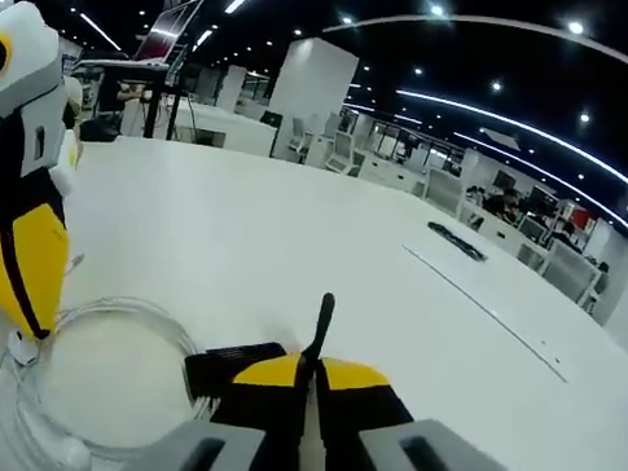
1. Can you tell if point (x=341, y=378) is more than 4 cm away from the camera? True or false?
True.
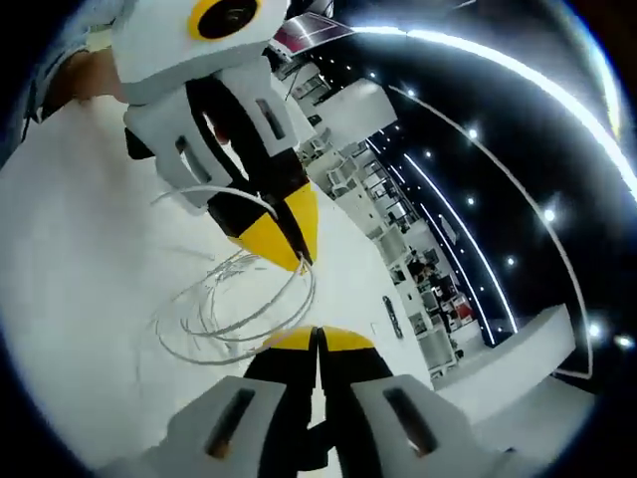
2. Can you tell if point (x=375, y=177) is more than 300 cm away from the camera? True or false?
True.
